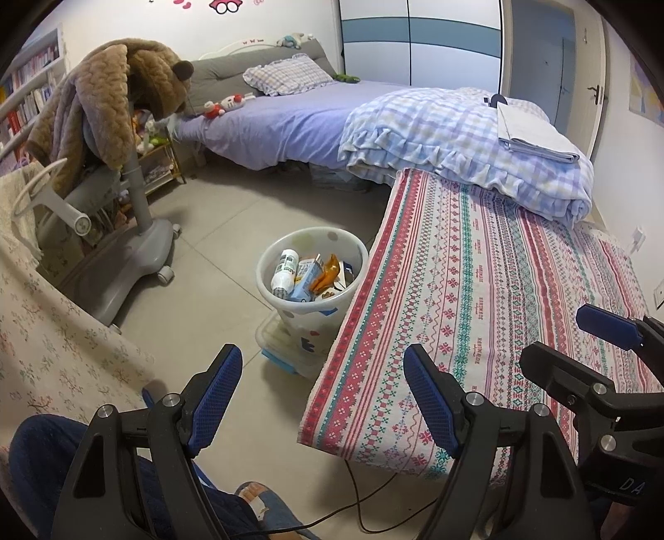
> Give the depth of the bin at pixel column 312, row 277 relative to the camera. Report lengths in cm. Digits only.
44.6
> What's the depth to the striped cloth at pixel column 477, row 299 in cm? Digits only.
32.8
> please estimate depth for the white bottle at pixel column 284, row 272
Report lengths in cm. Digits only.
44.0
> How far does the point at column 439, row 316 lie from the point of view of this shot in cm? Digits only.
31.2
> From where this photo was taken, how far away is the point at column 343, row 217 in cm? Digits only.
101.8
